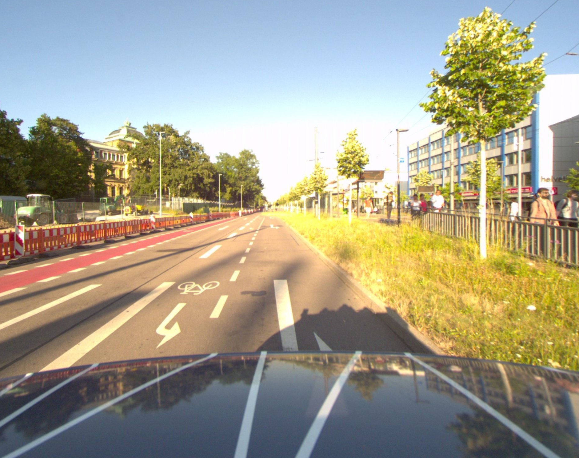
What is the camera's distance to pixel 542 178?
41670mm

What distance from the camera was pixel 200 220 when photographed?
3491 centimetres

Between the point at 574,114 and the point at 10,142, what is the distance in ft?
252

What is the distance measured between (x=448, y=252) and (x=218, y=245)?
8823 mm

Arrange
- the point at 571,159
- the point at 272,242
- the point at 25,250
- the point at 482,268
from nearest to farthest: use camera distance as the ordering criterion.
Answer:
the point at 482,268 → the point at 25,250 → the point at 272,242 → the point at 571,159

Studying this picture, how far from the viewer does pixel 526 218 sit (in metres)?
7.09

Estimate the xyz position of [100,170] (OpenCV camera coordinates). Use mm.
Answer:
(-50895, -15508, 69831)

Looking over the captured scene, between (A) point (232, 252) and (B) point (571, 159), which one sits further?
(B) point (571, 159)

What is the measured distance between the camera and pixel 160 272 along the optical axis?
752 centimetres

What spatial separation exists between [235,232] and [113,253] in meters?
8.87

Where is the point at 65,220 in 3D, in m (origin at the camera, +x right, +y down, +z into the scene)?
(-20.63, -0.71, 23.90)

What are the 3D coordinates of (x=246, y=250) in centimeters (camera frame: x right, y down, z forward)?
(-172, 84, 1087)

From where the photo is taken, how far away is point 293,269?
7609mm

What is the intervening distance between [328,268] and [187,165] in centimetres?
6716

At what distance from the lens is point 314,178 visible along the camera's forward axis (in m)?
25.4

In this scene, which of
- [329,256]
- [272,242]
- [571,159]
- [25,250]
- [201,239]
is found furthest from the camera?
[571,159]

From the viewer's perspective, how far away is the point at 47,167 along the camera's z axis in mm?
37345

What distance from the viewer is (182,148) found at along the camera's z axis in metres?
74.0

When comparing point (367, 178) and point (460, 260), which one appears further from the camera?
point (367, 178)

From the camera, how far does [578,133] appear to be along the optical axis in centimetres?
4156

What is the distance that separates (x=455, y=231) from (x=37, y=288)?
34.2ft

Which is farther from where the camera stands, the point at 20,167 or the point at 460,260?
the point at 20,167

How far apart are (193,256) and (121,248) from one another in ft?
17.4
